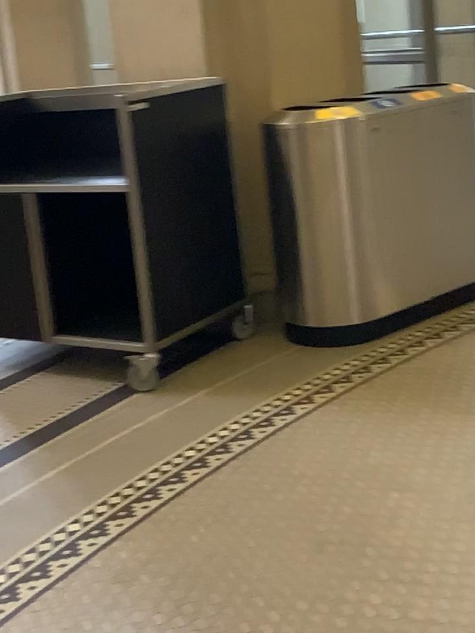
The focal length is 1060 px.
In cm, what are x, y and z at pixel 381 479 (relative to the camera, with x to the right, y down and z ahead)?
(43, 49, 331)

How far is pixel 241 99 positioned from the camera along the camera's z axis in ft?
16.0

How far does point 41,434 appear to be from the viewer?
396 centimetres

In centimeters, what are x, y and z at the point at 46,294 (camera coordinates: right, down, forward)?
(-88, -10, 494)

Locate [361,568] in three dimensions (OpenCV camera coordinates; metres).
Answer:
(0.31, 0.64, 2.81)

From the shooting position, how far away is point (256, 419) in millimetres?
3889

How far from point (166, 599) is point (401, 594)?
22.9 inches

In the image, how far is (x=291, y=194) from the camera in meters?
4.48

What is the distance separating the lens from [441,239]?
477cm

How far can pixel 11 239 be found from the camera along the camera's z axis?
16.2ft

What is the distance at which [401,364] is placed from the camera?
430cm

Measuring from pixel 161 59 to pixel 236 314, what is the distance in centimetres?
122

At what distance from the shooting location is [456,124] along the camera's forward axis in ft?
15.4

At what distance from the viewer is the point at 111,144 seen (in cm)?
428

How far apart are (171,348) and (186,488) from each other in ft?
4.09
